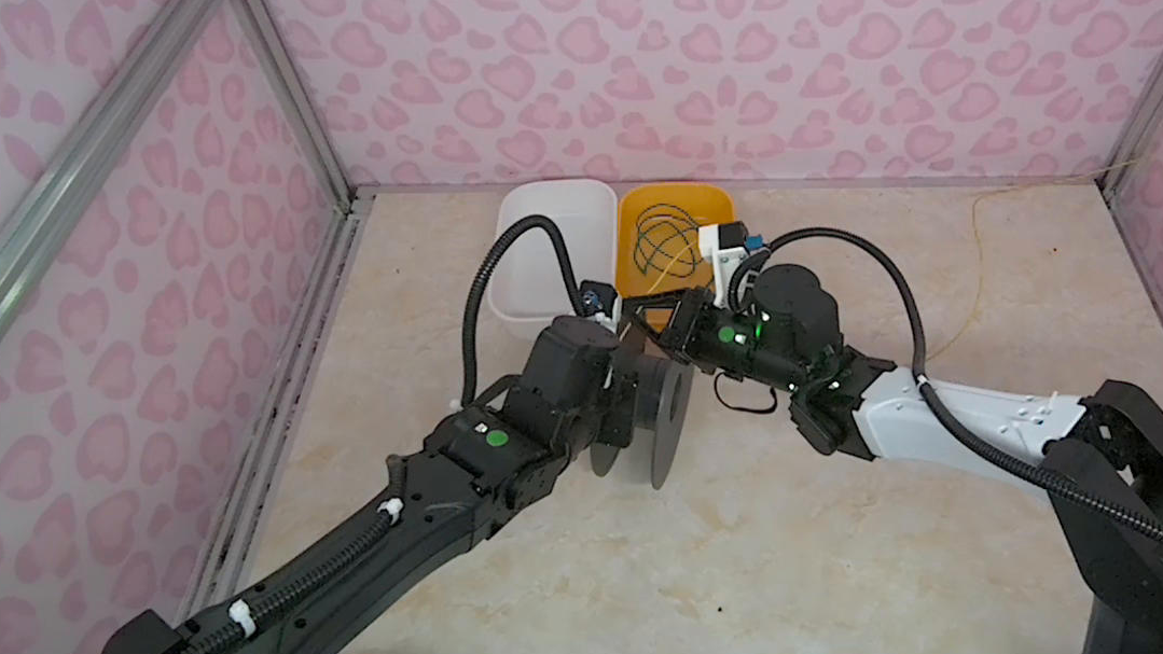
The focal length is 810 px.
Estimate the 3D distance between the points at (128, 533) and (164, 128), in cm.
42.5
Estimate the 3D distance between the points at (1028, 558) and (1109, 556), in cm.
42.5
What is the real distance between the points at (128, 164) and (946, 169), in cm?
106.8
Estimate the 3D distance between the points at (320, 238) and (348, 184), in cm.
9.2
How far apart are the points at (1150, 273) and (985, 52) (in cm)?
41.5
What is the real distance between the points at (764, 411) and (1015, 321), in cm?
46.9
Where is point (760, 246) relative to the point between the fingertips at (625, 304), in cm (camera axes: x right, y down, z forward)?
13.5, -5.9, -2.7
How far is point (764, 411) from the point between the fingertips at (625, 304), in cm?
17.6
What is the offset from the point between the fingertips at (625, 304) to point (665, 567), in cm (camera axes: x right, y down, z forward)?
3.9, 28.8, 5.1
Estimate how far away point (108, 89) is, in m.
0.77
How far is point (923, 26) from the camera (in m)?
1.06
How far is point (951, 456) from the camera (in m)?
0.60
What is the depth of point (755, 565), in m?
0.88
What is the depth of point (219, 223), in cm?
97.4
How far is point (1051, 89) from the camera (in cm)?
114.7
